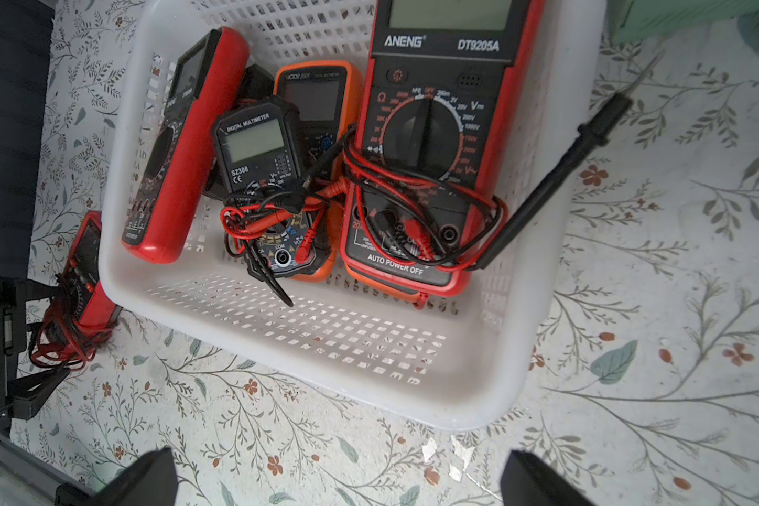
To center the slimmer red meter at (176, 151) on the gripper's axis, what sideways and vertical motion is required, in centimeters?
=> left 13.4 centimeters and up 4.1 centimeters
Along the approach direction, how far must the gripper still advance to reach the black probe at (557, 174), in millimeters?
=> 90 millimeters
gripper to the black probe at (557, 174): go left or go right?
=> right
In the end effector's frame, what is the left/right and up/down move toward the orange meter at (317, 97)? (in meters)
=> left 0.025 meters and up 0.076 meters
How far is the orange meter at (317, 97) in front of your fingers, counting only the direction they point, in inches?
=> 10.7 inches
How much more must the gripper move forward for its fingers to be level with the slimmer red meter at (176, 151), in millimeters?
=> 227 millimeters
